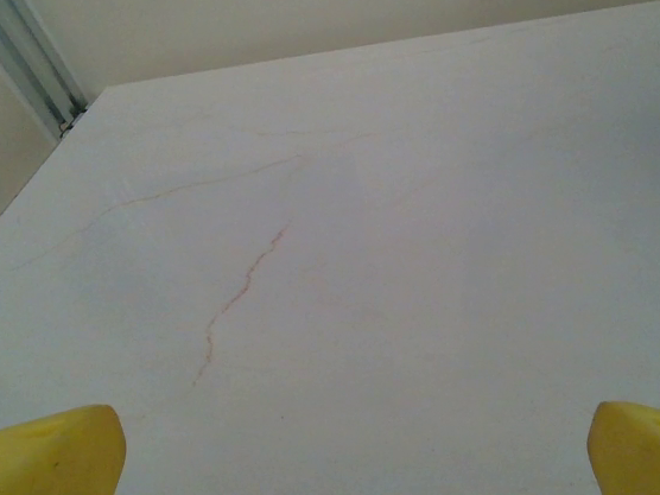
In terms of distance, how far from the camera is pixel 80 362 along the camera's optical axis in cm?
21.6

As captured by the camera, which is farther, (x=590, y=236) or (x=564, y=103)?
(x=564, y=103)

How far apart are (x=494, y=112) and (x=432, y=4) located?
0.16 metres

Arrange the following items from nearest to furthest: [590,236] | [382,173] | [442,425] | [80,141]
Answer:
[442,425] → [590,236] → [382,173] → [80,141]

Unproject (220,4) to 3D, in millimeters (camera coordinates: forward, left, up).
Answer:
(406, 94, 210)

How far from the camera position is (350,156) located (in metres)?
0.29

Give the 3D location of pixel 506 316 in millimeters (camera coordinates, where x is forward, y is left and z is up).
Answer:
(186, -72, -28)

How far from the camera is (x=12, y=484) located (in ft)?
0.22

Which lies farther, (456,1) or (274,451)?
(456,1)

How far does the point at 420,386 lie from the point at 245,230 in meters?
0.13

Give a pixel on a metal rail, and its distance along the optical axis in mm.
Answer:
(20, 54), 425 mm

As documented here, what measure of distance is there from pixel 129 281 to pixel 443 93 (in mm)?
231

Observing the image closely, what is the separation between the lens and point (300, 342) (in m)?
0.20

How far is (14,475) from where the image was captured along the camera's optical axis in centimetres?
6.7

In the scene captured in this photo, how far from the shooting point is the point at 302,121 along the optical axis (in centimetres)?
32.8

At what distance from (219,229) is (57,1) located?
12.15 inches

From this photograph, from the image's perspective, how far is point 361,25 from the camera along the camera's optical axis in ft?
1.34

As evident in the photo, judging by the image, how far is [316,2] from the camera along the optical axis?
400 mm
